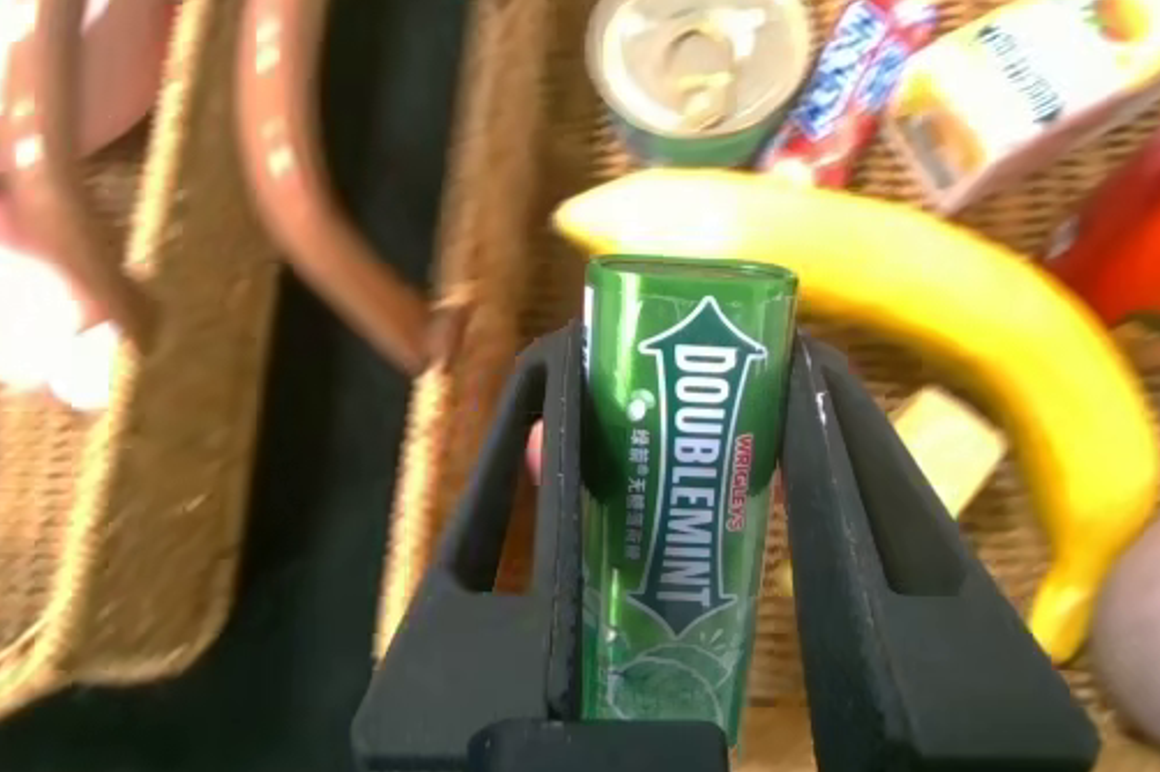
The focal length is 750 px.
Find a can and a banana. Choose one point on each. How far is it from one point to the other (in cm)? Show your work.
Can: pixel (694, 52), depth ≈ 22.7 cm
Banana: pixel (973, 315), depth ≈ 19.6 cm
Difference across the image ≈ 10.9 cm
Depth difference = 22.7 − 19.6 = 3.1 cm
Total distance = √(difference across the image² + depth difference²) = √(10.9² + 3.1²) = 11.3 cm
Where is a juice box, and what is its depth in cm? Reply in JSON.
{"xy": [1043, 61], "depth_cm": 21.1}
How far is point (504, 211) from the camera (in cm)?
21.7
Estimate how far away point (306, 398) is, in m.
0.257
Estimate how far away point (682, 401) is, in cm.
10.3
